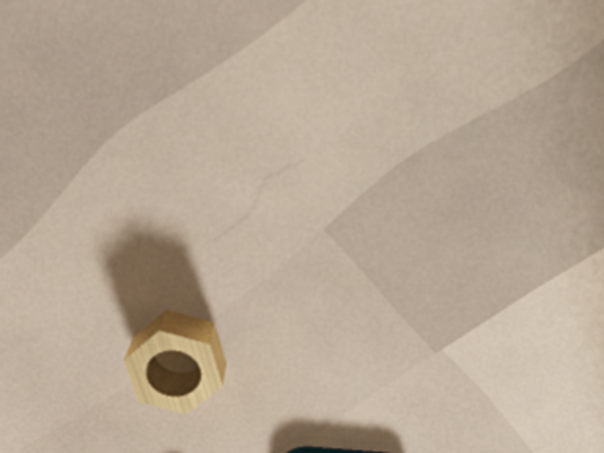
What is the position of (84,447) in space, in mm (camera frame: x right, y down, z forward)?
(-44, 45, 167)

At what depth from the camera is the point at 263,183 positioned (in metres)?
0.145

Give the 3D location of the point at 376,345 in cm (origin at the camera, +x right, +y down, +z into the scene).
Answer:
(1.5, 2.3, 15.7)

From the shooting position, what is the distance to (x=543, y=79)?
5.42 inches

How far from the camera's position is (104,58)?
0.138m

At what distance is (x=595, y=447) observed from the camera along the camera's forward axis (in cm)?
16.6

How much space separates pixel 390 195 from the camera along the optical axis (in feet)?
0.478

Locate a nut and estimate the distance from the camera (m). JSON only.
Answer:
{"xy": [167, 381], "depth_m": 0.156}

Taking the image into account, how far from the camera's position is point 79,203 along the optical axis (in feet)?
0.483

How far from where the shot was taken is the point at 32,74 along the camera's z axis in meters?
0.139

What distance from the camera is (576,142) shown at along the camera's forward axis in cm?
14.2
